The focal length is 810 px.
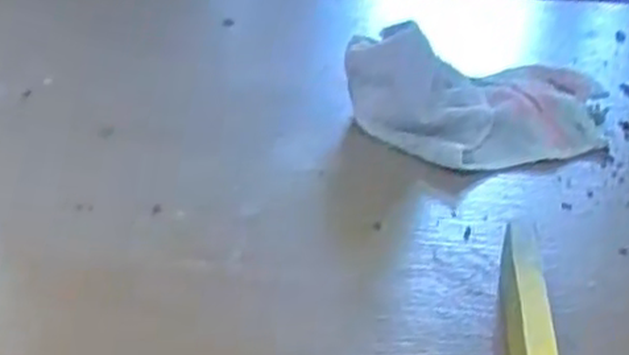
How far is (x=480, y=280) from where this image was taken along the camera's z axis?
2.080 feet

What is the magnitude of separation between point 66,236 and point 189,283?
13.1cm

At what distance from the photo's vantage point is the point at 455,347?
0.575 metres

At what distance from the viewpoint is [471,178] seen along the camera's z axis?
74.0 cm

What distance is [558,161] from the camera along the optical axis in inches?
30.06

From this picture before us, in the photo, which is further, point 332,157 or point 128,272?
point 332,157

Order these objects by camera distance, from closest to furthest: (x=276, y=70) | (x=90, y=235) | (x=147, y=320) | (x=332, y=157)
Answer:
(x=147, y=320), (x=90, y=235), (x=332, y=157), (x=276, y=70)

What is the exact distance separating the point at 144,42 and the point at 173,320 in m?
0.607

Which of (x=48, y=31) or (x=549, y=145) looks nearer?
(x=549, y=145)

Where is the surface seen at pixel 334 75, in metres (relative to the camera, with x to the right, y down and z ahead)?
(0.027, -0.138, 1.104)

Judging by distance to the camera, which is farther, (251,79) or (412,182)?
(251,79)

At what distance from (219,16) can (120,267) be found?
47.0cm

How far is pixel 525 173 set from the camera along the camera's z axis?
29.34 inches

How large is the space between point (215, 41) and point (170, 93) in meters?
0.127

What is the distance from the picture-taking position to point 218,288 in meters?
0.609

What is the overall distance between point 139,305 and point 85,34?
59.5 cm

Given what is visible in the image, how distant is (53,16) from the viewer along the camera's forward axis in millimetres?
1089

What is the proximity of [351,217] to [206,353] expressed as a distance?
164mm

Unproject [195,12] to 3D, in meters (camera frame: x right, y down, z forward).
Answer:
(-0.153, -0.213, 1.050)

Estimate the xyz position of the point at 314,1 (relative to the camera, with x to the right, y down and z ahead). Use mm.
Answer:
(0, -226, 1046)

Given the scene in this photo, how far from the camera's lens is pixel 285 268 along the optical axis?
61.6cm

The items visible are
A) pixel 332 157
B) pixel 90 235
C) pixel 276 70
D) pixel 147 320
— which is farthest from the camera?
pixel 276 70

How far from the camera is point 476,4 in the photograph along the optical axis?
1046 mm
